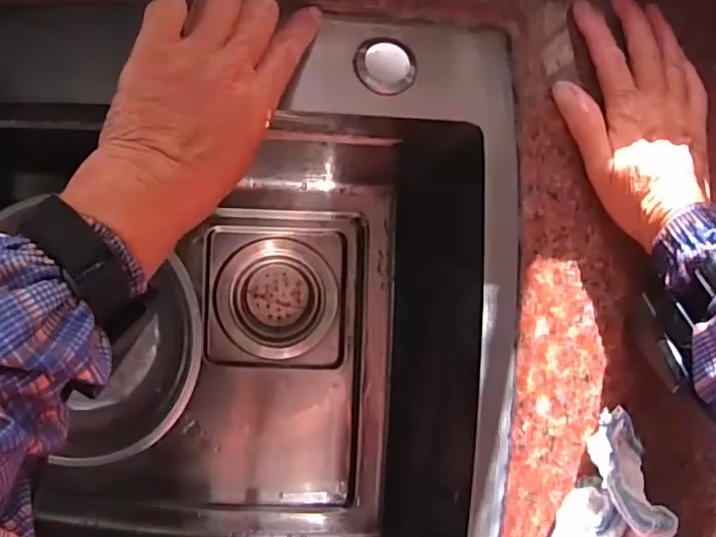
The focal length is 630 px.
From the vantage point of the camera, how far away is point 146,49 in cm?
28.3

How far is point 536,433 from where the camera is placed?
0.378 m

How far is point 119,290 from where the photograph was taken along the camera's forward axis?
267 mm

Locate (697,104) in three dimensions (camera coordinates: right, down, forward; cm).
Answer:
(23.9, -10.6, 37.9)

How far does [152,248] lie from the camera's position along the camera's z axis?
285mm

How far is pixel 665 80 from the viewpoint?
37.3 cm

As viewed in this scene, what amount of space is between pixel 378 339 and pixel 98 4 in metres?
0.371

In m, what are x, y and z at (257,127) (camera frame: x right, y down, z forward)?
(-0.051, -0.072, 0.310)

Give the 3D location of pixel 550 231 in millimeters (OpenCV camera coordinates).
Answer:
(121, -21, 380)

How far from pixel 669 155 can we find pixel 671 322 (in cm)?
10.5

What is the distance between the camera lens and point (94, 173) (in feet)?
0.898

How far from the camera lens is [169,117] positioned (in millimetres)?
285

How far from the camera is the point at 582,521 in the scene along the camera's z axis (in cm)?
36.9

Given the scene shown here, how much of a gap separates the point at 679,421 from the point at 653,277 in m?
0.119

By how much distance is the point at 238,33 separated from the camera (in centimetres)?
29.9
